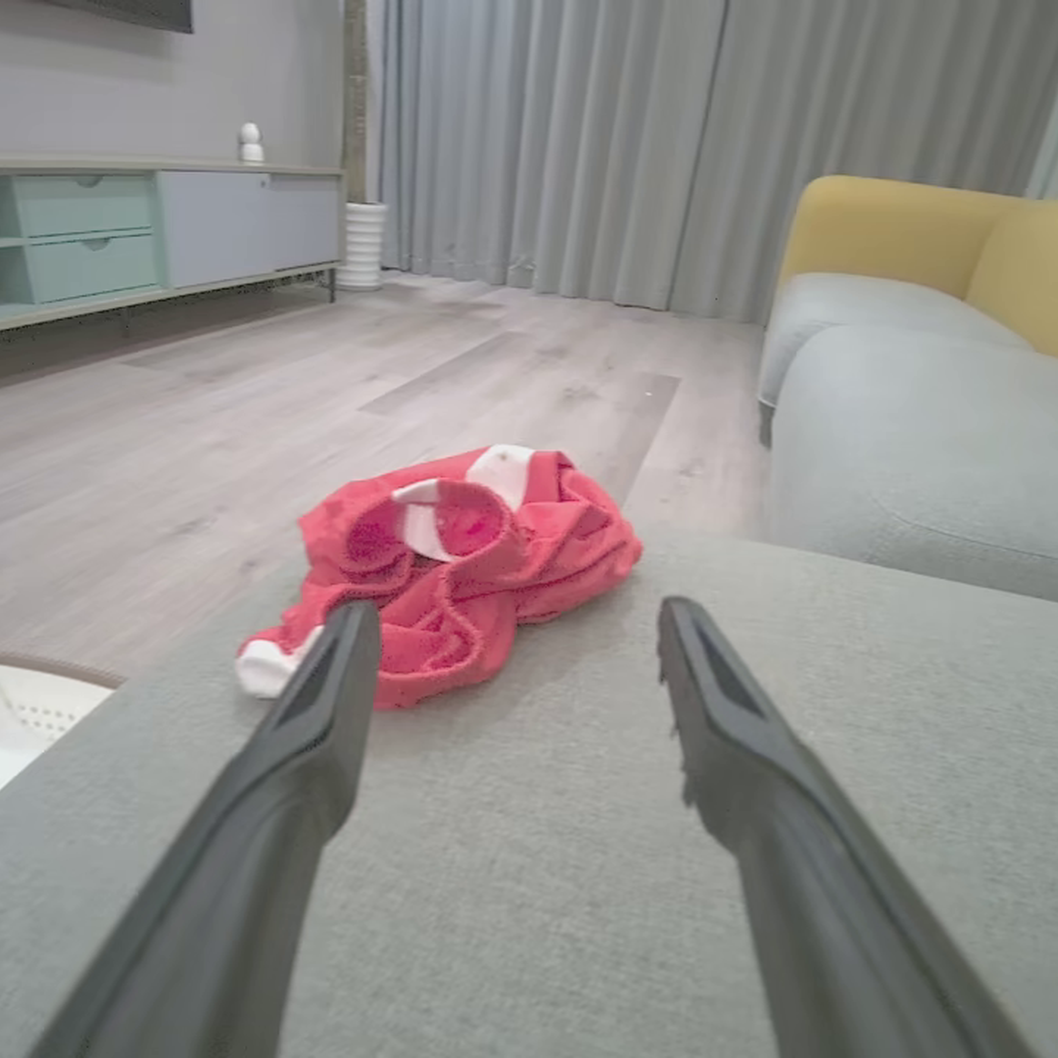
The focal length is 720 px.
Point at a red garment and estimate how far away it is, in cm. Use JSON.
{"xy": [537, 553], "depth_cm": 32.5}
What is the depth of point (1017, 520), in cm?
63.7
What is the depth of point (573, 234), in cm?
364.4
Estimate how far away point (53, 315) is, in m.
1.737
